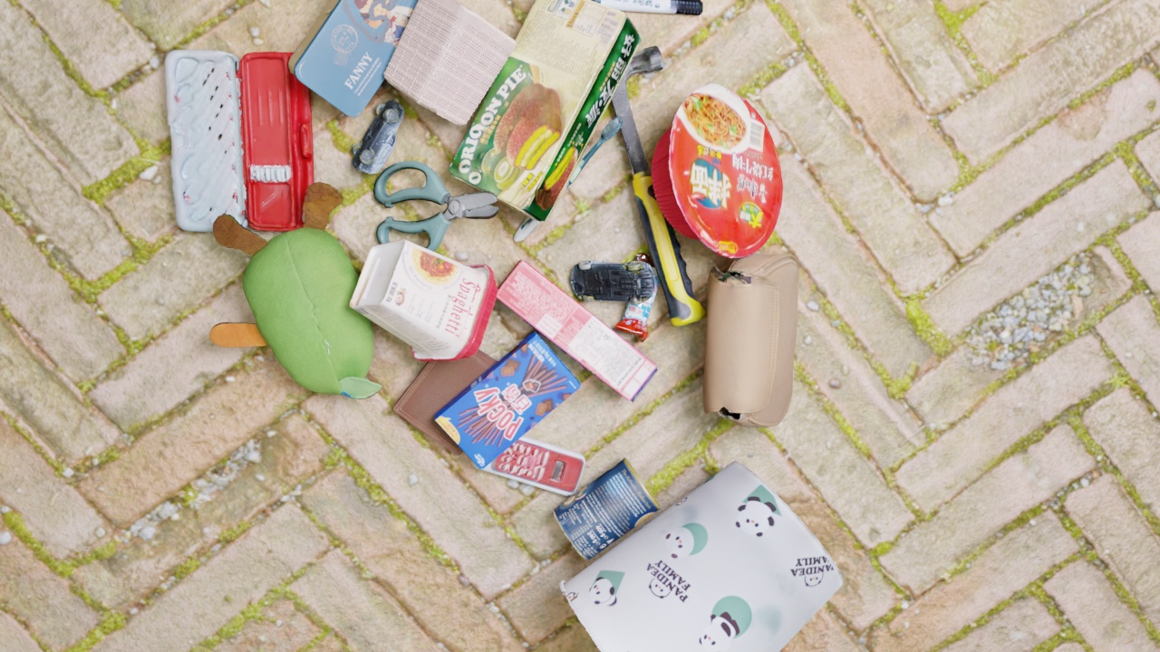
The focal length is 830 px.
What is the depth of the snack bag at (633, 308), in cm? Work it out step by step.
Edges: (646, 254), (630, 334)
Physical size ≈ 9.9 cm
Apparent size = √((646 - 630)² + (334 - 254)²) = 82 px
Distance = focal length × physical size / apparent size = 830 × 9.9 / 82 = 100.2 cm
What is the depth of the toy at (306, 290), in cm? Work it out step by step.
Edges: (318, 182), (318, 393)
Physical size ≈ 24.0 cm
Apparent size = 393 - 182 = 211 px
Distance = focal length × physical size / apparent size = 830 × 24.0 / 211 = 94.4 cm
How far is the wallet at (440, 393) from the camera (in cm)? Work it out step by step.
Edges: (482, 351), (446, 449)
Physical size ≈ 12.6 cm
Apparent size = √((482 - 446)² + (449 - 351)²) = 104 px
Distance = focal length × physical size / apparent size = 830 × 12.6 / 104 = 100.6 cm
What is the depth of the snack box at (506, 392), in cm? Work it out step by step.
Edges: (456, 445), (560, 358)
Physical size ≈ 15.9 cm
Apparent size = √((560 - 456)² + (445 - 358)²) = 136 px
Distance = focal length × physical size / apparent size = 830 × 15.9 / 136 = 97.0 cm
